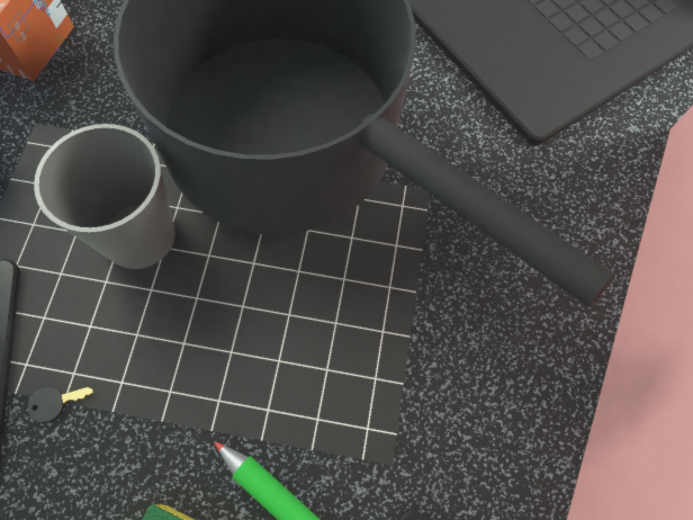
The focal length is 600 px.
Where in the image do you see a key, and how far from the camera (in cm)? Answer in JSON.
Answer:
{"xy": [52, 403], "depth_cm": 41.2}

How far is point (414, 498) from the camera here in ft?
1.31

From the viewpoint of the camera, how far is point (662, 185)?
1.583 feet

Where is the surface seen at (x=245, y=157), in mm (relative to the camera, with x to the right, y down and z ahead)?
(-61, -62, 362)

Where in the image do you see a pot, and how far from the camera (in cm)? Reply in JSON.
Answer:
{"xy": [297, 97], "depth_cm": 51.4}

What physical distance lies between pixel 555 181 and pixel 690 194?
10.4cm

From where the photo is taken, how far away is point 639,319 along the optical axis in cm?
41.6

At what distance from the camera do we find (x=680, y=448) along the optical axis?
0.979ft

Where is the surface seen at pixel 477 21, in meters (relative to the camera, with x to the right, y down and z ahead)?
(0.118, -0.214, 0.543)

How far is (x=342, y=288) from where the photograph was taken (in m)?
0.45

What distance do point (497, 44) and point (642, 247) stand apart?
8.45 inches

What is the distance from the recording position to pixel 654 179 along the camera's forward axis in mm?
500

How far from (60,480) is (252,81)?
1.122ft

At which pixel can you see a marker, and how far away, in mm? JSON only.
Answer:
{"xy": [276, 498], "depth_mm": 381}

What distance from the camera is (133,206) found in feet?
1.54

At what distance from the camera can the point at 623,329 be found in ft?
1.44
